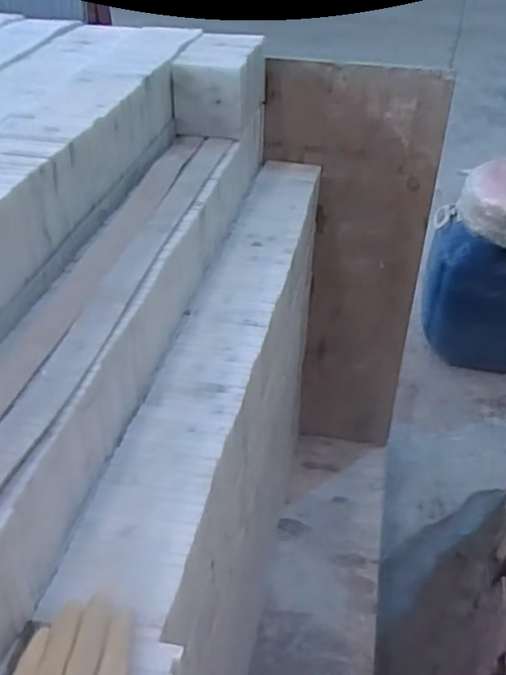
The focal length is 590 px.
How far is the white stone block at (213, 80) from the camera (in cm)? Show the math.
Edge pixels: (218, 34), (218, 137)
True size: about 16.3 cm
Size in pixels = 137 - 34 = 103 px
Distance = focal length * true size / size in pixels = 590 * 16.3 / 103 = 93.4 cm
